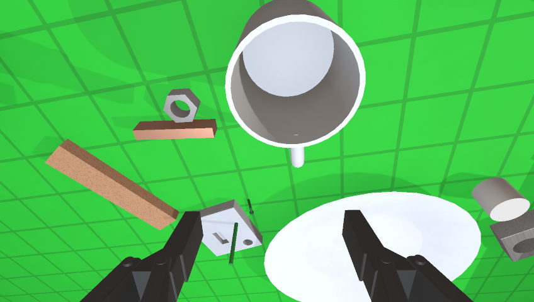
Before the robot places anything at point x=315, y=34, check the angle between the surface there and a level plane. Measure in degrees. ~0 degrees
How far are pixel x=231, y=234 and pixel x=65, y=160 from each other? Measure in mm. ~195 millimetres
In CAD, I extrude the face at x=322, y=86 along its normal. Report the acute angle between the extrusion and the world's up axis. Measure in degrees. ~90 degrees
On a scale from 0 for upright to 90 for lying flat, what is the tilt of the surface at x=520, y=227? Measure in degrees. ~0 degrees
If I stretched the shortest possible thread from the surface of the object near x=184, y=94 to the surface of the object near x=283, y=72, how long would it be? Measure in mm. ~48 millimetres
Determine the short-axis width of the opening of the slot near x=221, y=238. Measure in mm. ~11 millimetres
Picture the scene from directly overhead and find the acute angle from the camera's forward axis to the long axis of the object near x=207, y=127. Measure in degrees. ~86 degrees
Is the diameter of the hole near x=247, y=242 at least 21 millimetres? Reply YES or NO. NO
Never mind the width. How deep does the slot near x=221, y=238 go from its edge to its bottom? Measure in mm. ~6 millimetres
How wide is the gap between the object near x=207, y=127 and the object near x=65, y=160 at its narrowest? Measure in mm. ~67 millimetres
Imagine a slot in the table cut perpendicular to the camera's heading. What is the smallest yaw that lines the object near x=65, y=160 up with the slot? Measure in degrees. ~50 degrees
